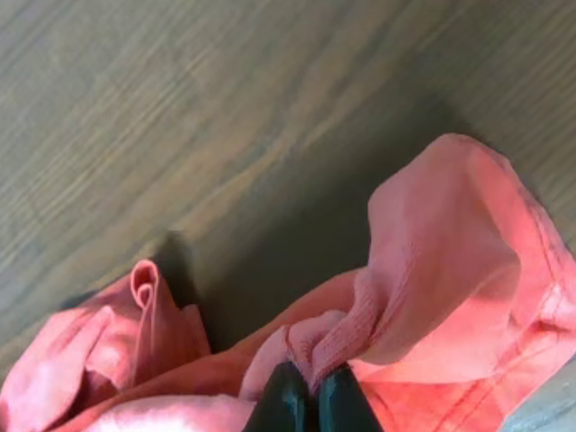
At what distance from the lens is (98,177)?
341 mm

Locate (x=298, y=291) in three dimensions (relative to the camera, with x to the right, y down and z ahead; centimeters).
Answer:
(0.5, 3.8, 27.4)

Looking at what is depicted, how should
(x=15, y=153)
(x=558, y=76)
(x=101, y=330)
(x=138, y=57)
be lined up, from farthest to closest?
(x=15, y=153)
(x=138, y=57)
(x=101, y=330)
(x=558, y=76)

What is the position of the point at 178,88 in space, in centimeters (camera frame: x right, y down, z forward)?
(-6.3, -7.5, 32.0)

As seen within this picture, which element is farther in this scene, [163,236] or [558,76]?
[163,236]

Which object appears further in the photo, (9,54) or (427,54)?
(9,54)

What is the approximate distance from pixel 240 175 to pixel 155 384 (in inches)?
4.46

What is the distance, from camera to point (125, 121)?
336 mm

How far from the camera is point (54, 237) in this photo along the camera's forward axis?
1.156 ft

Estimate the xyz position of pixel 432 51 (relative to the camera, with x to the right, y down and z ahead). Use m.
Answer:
(0.069, -0.078, 0.255)

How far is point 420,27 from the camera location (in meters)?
0.258

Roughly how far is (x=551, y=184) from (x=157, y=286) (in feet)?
0.625

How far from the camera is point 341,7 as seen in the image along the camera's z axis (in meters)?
0.278

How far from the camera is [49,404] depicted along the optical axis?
312 millimetres

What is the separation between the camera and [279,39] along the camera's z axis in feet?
0.961

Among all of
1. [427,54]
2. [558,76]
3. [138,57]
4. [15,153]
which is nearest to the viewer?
[558,76]

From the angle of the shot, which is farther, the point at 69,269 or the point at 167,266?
the point at 69,269

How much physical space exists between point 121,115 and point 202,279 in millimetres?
118

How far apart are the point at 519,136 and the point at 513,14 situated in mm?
57

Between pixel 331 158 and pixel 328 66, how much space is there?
49 millimetres

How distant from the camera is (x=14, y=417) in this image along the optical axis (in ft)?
1.078

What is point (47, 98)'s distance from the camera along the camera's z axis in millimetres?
368

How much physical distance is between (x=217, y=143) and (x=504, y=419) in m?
0.196
